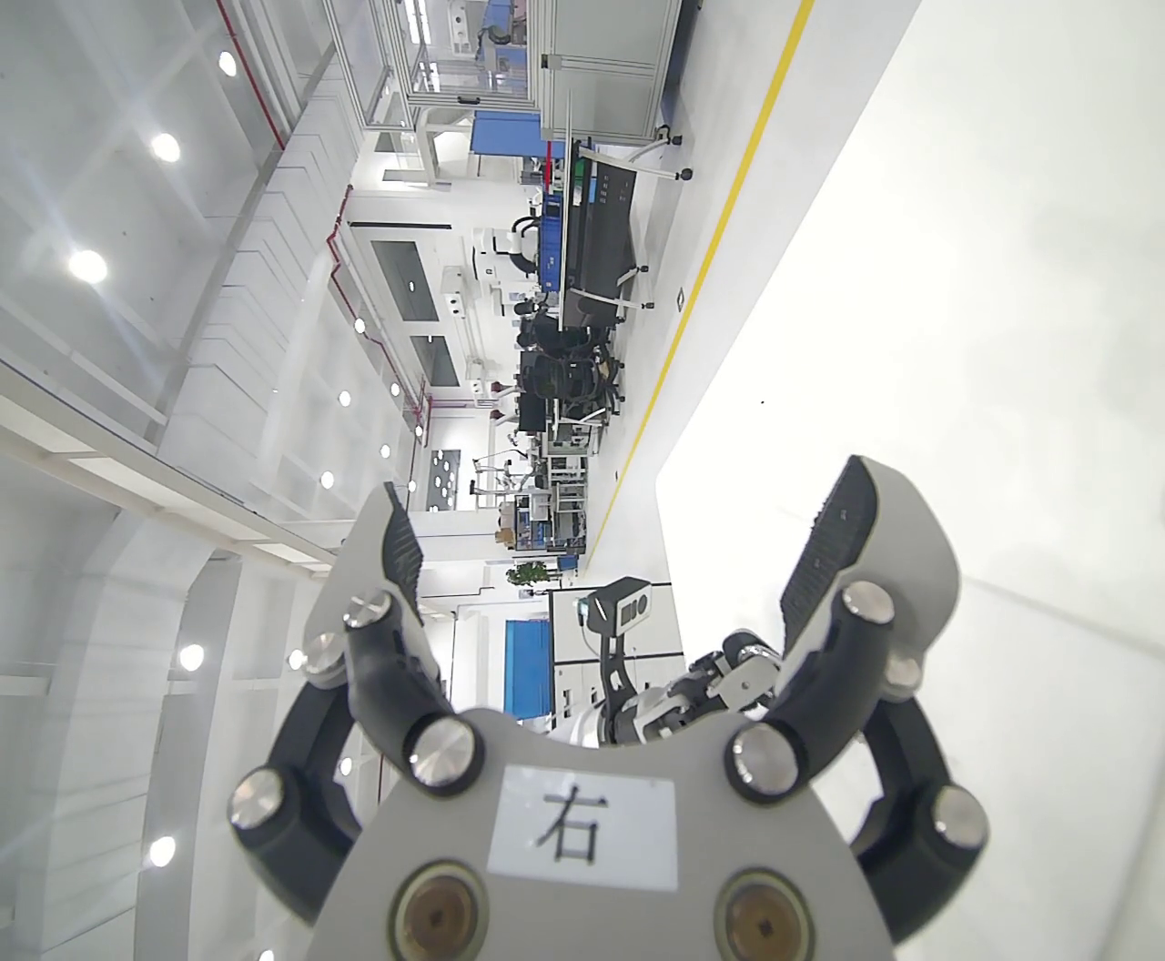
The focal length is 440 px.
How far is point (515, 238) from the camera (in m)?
3.872
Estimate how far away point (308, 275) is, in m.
3.911
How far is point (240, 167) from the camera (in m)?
3.344
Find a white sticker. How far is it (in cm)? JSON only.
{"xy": [564, 825], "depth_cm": 5.1}
